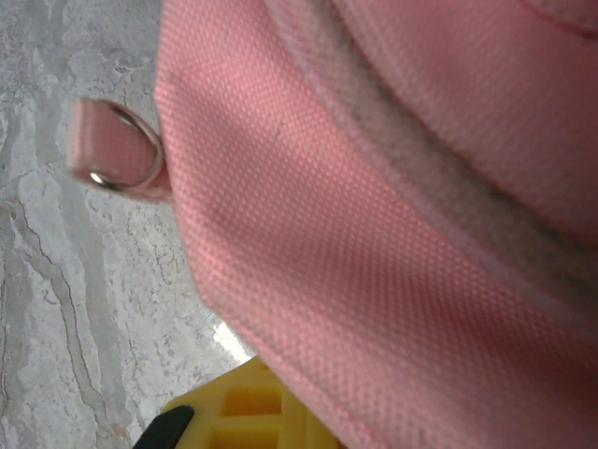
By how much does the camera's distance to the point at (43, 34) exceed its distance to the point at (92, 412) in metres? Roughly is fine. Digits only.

0.06

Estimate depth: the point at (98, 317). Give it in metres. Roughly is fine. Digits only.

0.14

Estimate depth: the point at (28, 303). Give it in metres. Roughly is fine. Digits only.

0.15

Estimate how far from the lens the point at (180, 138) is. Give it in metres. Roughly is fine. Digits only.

0.06

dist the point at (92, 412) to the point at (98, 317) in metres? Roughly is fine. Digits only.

0.03

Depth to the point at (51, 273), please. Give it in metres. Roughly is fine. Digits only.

0.15

